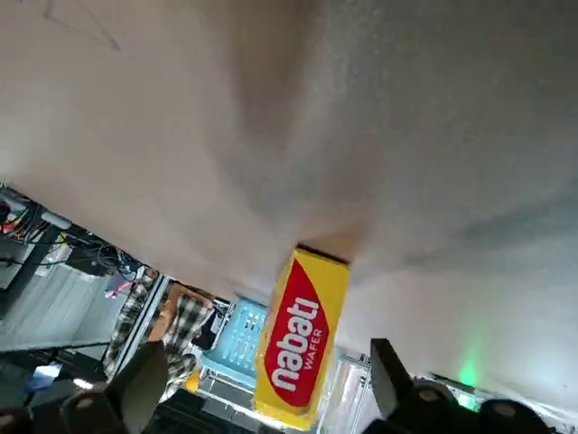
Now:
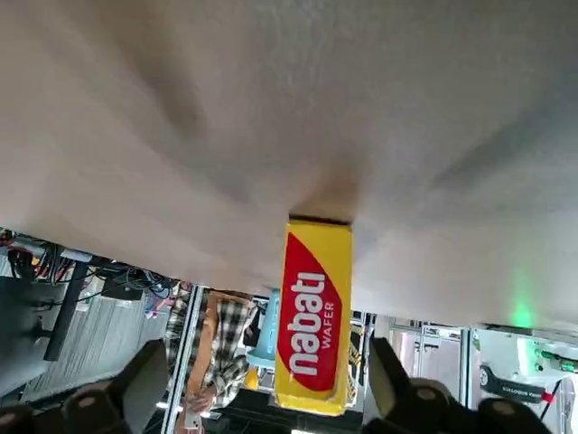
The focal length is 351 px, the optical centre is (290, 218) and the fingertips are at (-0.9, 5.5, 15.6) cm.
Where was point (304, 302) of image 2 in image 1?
[296, 325]
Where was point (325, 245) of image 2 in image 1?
[325, 278]
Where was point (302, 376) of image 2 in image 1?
[282, 390]
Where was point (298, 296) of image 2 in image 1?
[292, 317]
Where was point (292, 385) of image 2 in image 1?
[270, 396]
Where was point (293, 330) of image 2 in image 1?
[281, 347]
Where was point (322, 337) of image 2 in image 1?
[306, 359]
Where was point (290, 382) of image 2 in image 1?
[269, 392]
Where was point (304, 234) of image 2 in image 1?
[309, 265]
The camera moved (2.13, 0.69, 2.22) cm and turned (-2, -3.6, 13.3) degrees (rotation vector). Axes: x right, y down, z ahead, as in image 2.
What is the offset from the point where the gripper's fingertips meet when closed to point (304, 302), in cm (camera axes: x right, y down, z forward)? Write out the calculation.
Same point in image 1: (296, 325)
Lens distortion: small
With the camera's turn undone = (296, 325) rotated by (2, 3.6, -13.3) degrees = (341, 306)
Parallax in x = 341 - 304 = 37 px
Pixels from centre = 341 - 290 = 51 px
Depth = (focal length * move right - pixels from centre * move ahead) / parallax = (351 * 2.13 - 51 * 2.22) / 37 = (747.63 - 113.22) / 37 = 634.41 / 37 = 17.1 cm
Right of the camera = (x - centre x) * depth / focal length = (304 - 290) * 17.1 / 351 = 0.7 cm
Down from the camera = (y - centre y) * depth / focal length = (302 - 218) * 17.1 / 351 = 4.1 cm
From the fingertips = (right, down, depth) - fingertips = (0.7, 4.1, 17.1) - (-0.9, 5.5, 15.6) = (1.6, -1.4, 1.5) cm
Would the fingertips close on that exact spot? no
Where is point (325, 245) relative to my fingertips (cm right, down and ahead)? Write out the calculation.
Same point in image 1: (325, 278)
Lens distortion: small
With the camera's turn undone = (325, 278) rotated by (2, 3.6, -13.3) degrees = (359, 254)
Parallax in x = 359 - 325 = 34 px
Pixels from centre = 359 - 290 = 69 px
Depth = (focal length * move right - pixels from centre * move ahead) / parallax = (351 * 2.13 - 69 * 2.22) / 34 = (747.63 - 153.18) / 34 = 594.45 / 34 = 17.5 cm
Right of the camera = (x - centre x) * depth / focal length = (325 - 290) * 17.5 / 351 = 1.7 cm
Down from the camera = (y - centre y) * depth / focal length = (245 - 218) * 17.5 / 351 = 1.3 cm
From the fingertips = (right, down, depth) - fingertips = (1.7, 1.3, 17.5) - (-0.9, 5.5, 15.6) = (2.6, -4.2, 1.9) cm
Would the fingertips close on that exact spot? no
